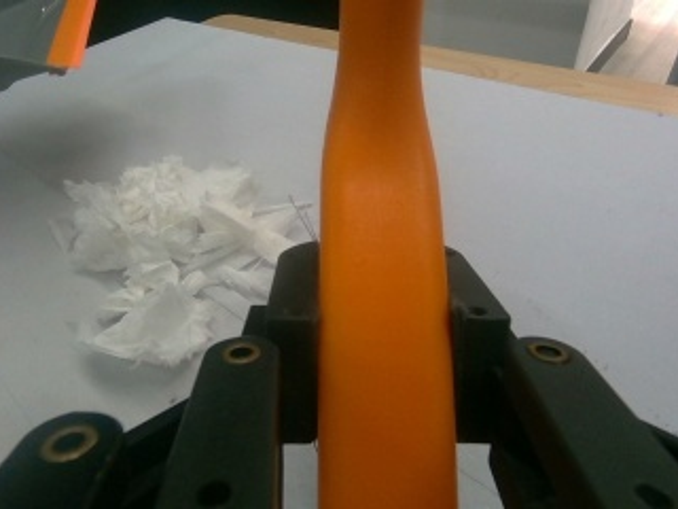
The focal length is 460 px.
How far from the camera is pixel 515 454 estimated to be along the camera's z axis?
7.2cm

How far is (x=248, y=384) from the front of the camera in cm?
6.5

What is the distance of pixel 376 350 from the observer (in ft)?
0.255

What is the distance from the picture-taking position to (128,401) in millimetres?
191

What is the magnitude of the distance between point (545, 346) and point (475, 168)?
9.34 inches

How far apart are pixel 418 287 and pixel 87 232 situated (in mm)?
219

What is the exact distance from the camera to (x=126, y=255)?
0.238 metres

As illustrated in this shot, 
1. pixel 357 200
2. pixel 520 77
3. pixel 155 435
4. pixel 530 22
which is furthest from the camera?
pixel 530 22

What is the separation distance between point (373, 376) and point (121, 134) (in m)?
0.372

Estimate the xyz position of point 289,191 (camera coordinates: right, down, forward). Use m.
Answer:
(-0.032, -0.040, 0.295)

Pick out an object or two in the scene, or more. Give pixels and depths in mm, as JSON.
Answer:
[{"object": "hand brush", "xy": [384, 213], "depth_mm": 87}]

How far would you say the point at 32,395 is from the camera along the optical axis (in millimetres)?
196

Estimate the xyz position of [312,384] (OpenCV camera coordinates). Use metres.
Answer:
(-0.005, 0.023, 0.079)

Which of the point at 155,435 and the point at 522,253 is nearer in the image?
the point at 155,435

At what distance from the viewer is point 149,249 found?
0.743ft

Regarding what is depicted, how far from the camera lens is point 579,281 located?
221mm

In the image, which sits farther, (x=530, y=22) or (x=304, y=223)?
(x=530, y=22)

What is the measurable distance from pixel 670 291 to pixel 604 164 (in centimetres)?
10.5
